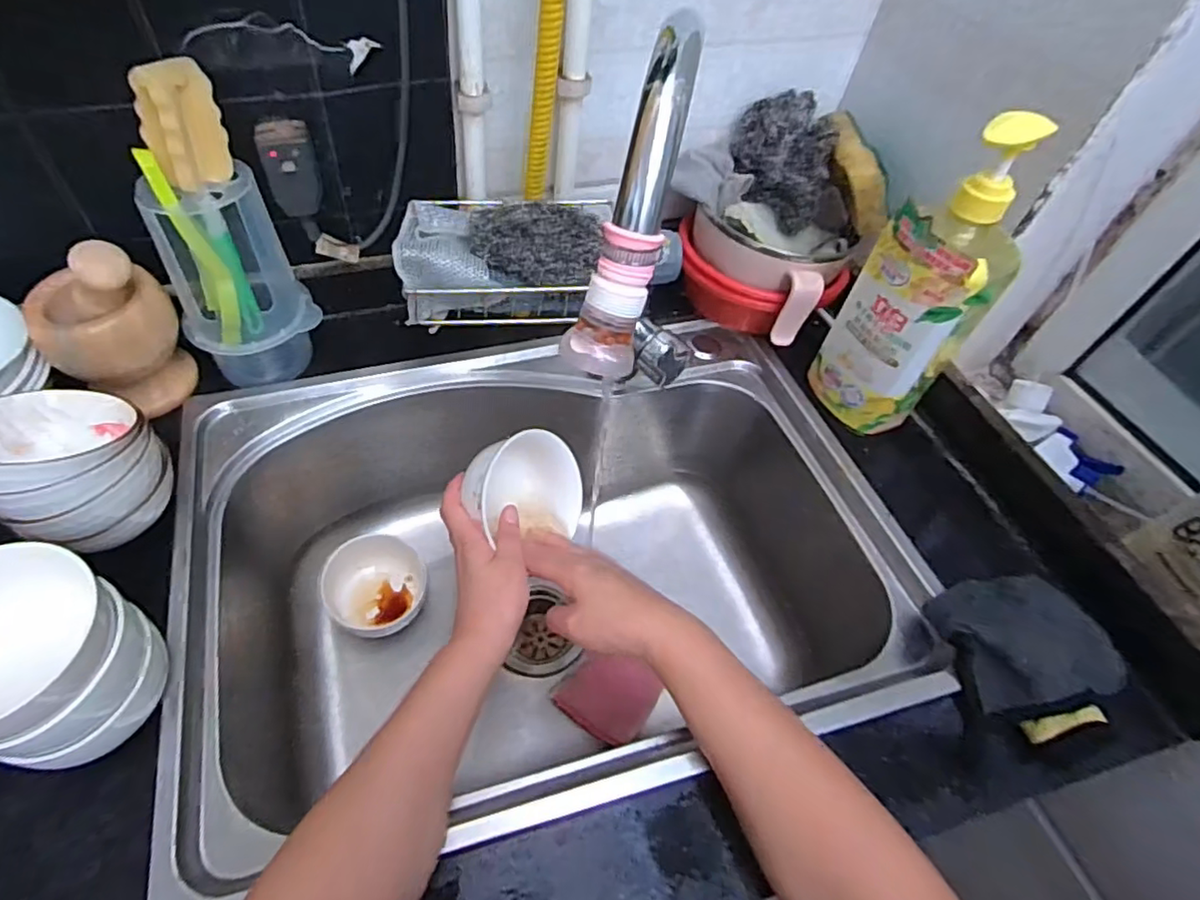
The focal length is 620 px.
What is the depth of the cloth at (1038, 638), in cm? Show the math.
Opposite edges: (970, 580), (1051, 711)
Actual size ≈ 11.4 cm
Size in the image = √((1051 - 970)² + (711 - 580)²) = 154 px
Distance = focal length · actual size / size in the image = 620 · 11.4 / 154 = 45.9 cm
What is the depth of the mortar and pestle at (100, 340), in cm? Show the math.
Opposite edges: (46, 276), (182, 404)
Actual size ≈ 15.8 cm
Size in the image = √((182 - 46)² + (404 - 276)²) = 187 px
Distance = focal length · actual size / size in the image = 620 · 15.8 / 187 = 52.4 cm
